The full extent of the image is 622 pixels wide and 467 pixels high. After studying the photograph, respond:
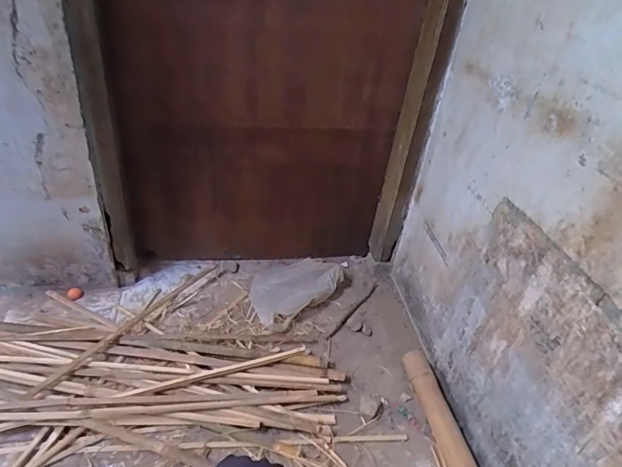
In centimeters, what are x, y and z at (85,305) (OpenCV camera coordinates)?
(-72.6, 23.3, 142.9)

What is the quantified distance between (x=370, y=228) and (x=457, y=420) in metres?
0.739

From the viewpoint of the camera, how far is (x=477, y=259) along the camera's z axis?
1086mm

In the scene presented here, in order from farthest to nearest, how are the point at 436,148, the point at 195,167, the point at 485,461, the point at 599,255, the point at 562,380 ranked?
1. the point at 195,167
2. the point at 436,148
3. the point at 485,461
4. the point at 562,380
5. the point at 599,255

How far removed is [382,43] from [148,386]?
44.12 inches

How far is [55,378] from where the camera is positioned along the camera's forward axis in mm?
1158

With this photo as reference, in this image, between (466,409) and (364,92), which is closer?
(466,409)

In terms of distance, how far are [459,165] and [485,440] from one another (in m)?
0.676

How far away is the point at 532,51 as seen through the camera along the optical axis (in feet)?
2.915

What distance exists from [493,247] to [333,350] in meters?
0.577

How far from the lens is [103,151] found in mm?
1230

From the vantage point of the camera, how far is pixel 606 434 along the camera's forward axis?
72.0 cm

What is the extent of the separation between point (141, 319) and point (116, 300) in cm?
17.3

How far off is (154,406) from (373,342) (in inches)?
25.73

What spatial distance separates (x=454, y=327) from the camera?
1191mm

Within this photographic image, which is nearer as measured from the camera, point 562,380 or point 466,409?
point 562,380

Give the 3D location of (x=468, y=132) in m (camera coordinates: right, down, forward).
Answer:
(0.396, -0.253, 1.115)

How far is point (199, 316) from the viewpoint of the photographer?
1429mm

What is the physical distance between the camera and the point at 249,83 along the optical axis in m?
1.193

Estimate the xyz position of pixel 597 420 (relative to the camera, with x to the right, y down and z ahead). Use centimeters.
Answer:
(47.6, 31.0, 73.6)

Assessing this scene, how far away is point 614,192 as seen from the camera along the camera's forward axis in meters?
0.703

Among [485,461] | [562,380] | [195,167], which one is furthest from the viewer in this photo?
[195,167]

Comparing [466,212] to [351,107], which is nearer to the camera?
[466,212]
